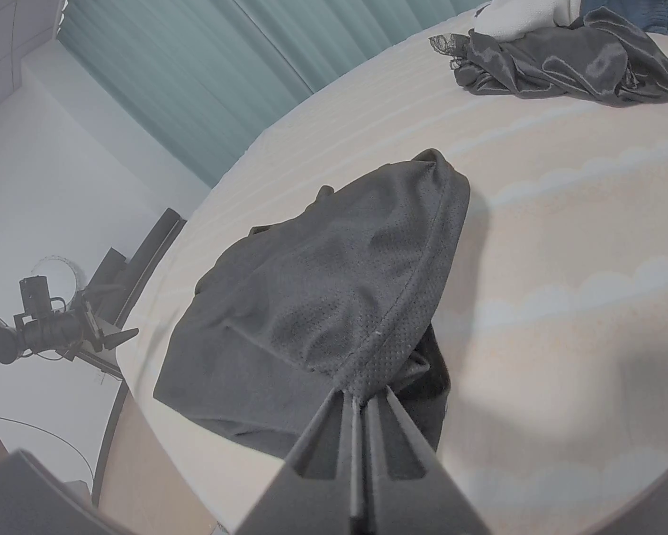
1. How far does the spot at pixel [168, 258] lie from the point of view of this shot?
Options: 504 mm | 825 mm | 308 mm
825 mm
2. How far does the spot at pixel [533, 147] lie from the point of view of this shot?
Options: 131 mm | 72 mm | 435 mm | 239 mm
131 mm
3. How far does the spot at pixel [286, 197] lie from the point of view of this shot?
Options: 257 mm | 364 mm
364 mm
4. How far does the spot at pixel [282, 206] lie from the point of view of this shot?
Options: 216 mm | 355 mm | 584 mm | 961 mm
355 mm
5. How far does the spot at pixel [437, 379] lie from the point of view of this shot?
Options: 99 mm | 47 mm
99 mm
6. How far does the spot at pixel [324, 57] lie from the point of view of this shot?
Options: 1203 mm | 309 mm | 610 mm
1203 mm
